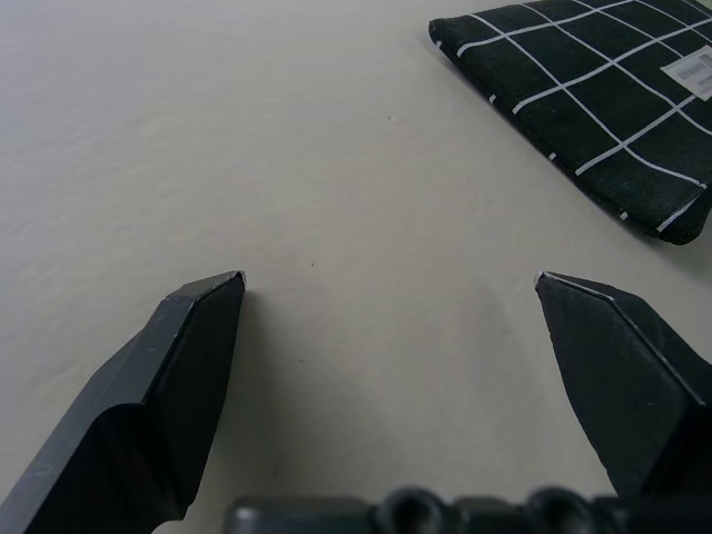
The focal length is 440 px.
Next, the distance between the surface at <680, 353> and the surface at <241, 244>. Reply in plain English.
Between the surface at <680, 353> and the surface at <241, 244>, the distance is 3.7 inches.

From where the camera stands, is the surface at <592, 130> or the surface at <241, 244> closer? Reply in plain English.
For the surface at <592, 130> versus the surface at <241, 244>, closer to the camera is the surface at <241, 244>.

What's the depth to the surface at <475, 116>? Reply in plain English.
The surface at <475, 116> sits 7.1 inches from the camera.

Is the surface at <680, 353> at less than 5 inches from the camera?
Yes

depth of the surface at <537, 432>
Reply in plain English.
From the lens, the surface at <537, 432> is about 4.2 inches away.

